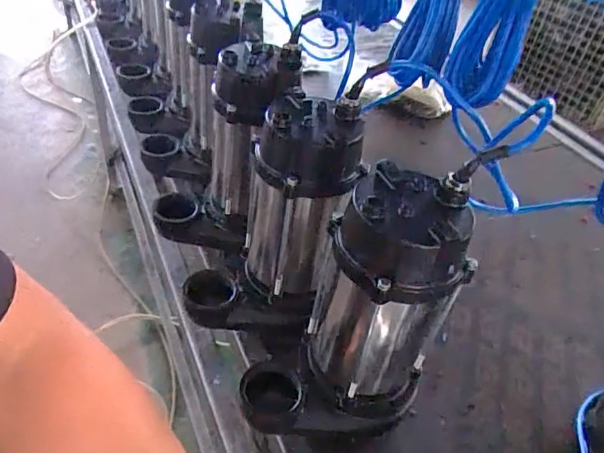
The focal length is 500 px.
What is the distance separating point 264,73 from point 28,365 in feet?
1.50

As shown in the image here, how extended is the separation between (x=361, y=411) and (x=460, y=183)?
0.29 m

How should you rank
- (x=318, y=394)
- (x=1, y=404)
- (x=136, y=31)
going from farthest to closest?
(x=136, y=31) > (x=318, y=394) > (x=1, y=404)

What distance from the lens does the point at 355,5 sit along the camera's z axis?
87.6 cm

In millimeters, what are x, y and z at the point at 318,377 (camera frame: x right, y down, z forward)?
(20, 179, 590)

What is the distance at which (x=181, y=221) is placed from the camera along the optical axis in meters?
0.79

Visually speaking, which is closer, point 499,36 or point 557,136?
point 499,36

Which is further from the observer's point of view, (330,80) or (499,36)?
(330,80)

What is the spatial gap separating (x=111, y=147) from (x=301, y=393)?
5.917 ft

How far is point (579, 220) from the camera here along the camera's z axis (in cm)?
101.3

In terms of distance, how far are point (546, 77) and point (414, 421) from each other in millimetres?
511

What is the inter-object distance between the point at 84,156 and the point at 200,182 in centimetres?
189.0

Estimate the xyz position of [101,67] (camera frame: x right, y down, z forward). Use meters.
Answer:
(-0.583, -0.462, 1.415)

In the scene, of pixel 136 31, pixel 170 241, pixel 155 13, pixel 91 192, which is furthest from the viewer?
pixel 91 192

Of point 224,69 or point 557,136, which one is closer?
point 224,69

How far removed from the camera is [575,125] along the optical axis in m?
1.16

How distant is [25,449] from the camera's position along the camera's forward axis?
0.30 m

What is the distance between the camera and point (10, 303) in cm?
28.8

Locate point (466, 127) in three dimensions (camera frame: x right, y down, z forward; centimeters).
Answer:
(25.5, -15.4, 78.7)

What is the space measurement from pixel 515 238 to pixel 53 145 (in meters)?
2.45

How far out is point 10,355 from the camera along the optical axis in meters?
0.29

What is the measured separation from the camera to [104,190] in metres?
2.20

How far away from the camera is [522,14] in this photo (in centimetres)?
58.7
